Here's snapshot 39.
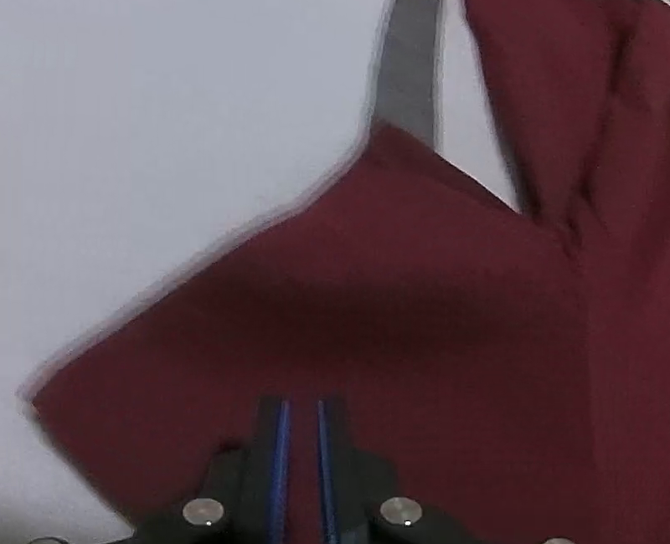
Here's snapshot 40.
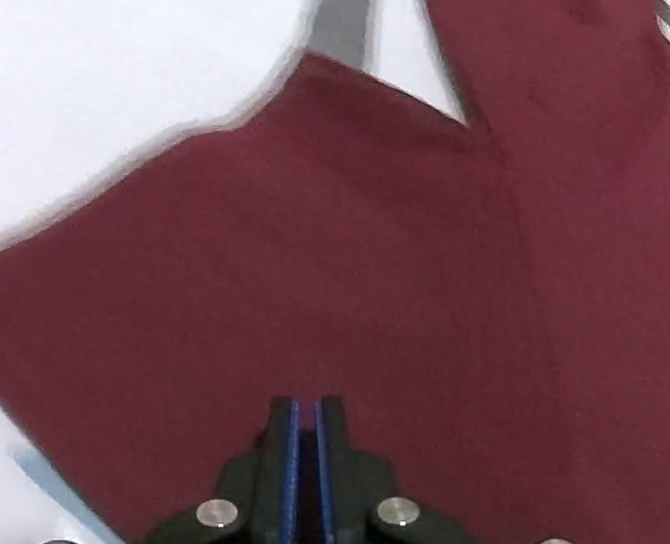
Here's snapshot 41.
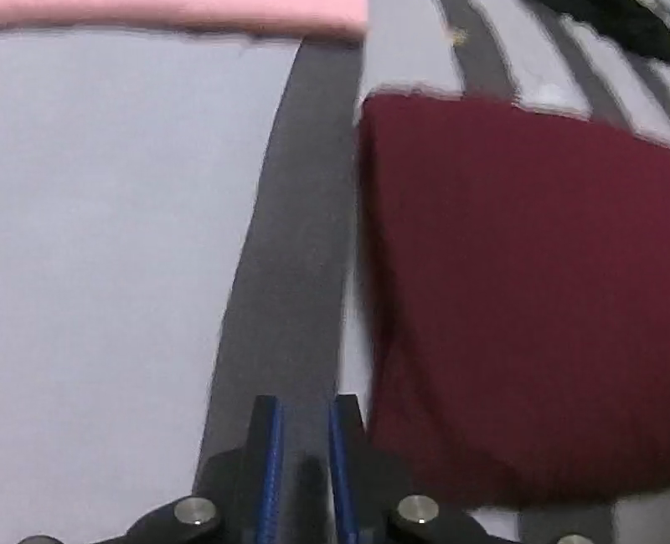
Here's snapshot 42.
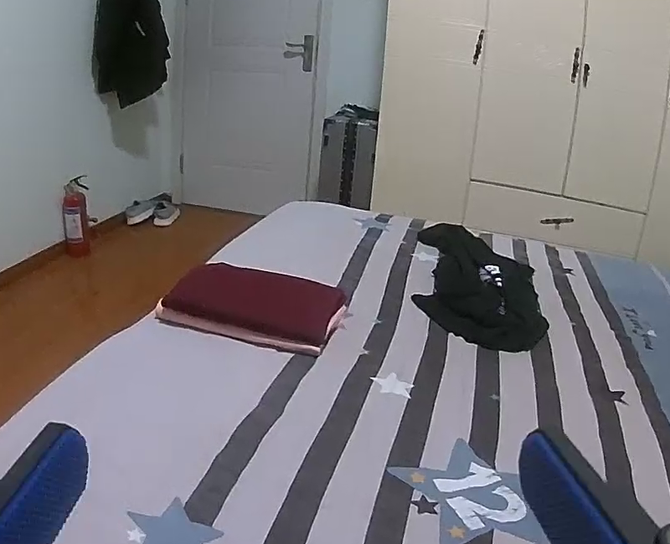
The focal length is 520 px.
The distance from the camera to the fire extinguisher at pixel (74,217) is 2134 millimeters.
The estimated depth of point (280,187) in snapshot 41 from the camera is 220 millimeters.
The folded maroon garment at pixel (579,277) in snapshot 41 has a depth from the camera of 174 millimeters.
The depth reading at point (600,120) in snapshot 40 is 258 millimeters.
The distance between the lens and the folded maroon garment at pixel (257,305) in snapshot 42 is 791 millimeters.
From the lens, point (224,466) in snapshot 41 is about 86 millimeters away.
